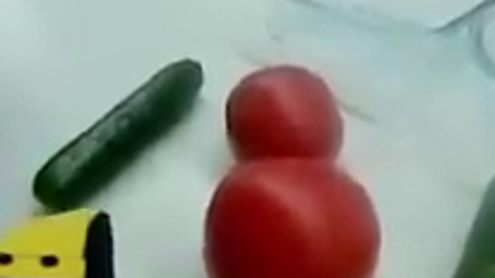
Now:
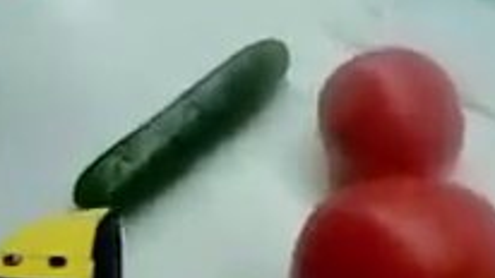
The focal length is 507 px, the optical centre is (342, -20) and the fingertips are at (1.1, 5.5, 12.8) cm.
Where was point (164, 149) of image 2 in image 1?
[102, 151]
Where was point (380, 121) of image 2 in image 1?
[274, 123]
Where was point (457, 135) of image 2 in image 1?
[337, 133]
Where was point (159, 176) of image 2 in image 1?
[99, 172]
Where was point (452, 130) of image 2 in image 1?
[333, 129]
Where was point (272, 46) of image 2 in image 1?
[189, 65]
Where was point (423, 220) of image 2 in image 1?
[305, 192]
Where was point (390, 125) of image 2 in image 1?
[282, 126]
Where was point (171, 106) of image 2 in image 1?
[106, 117]
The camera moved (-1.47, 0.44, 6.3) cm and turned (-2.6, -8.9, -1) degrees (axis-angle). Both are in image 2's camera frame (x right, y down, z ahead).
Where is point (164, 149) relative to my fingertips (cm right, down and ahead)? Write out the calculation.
In image 1: (102, 151)
Lens distortion: too large to triangulate
Depth by eye ~ 22.2 cm
Right of the camera ~ -8.5 cm
Down from the camera ~ 8.1 cm
From the fingertips = (right, down, depth) - fingertips = (-8.5, 8.1, 22.2) - (1.1, 5.5, 12.8) = (-9.6, 2.6, 9.4) cm
Between the fingers? no
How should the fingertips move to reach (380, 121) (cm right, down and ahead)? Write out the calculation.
In image 1: (274, 123)
Lens distortion: too large to triangulate
Depth by eye ~ 20.3 cm
Right of the camera ~ 1.6 cm
Down from the camera ~ 5.8 cm
From the fingertips = (right, down, depth) - fingertips = (1.6, 5.8, 20.3) - (1.1, 5.5, 12.8) = (0.5, 0.3, 7.5) cm
Between the fingers? no
